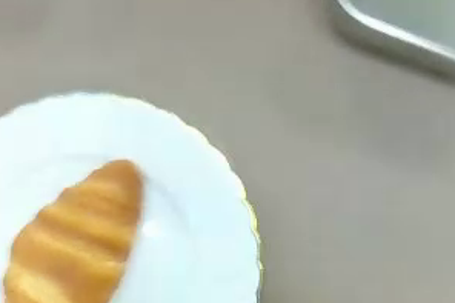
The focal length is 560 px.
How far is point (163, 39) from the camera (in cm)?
34.5
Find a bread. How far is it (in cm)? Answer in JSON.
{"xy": [74, 260], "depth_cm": 30.9}
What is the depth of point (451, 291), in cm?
32.7
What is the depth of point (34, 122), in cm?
34.1
